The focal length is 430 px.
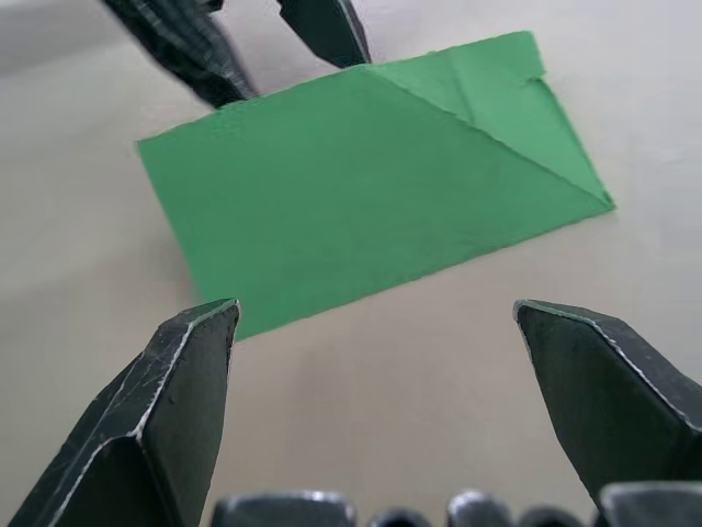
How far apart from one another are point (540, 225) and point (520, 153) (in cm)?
2.8

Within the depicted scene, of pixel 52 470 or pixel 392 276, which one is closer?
pixel 52 470

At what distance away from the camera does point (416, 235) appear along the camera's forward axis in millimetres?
152

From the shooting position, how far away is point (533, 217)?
15.3 cm

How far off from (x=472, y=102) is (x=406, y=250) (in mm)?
59

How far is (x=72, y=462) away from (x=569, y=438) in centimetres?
8.2

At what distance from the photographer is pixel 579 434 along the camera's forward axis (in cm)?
7.7

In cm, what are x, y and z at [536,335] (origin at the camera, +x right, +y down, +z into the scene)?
(4.1, 1.6, 9.3)

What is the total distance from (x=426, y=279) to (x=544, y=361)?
0.061m

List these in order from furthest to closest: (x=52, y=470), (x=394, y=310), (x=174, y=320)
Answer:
1. (x=394, y=310)
2. (x=174, y=320)
3. (x=52, y=470)

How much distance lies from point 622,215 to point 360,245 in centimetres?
9.6

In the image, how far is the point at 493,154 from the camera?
0.155 metres

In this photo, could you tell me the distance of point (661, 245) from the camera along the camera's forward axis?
0.487 feet

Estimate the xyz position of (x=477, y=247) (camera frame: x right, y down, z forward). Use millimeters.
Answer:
(44, -4, 150)

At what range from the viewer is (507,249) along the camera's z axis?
0.150 metres

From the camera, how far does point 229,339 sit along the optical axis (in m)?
0.097

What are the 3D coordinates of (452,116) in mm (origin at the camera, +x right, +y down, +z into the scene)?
(36, -51, 152)

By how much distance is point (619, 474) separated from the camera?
0.066 meters

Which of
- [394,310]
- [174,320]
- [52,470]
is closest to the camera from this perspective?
[52,470]

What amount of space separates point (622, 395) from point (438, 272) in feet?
0.278

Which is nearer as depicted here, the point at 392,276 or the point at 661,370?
the point at 661,370

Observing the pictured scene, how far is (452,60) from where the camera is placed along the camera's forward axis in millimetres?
156
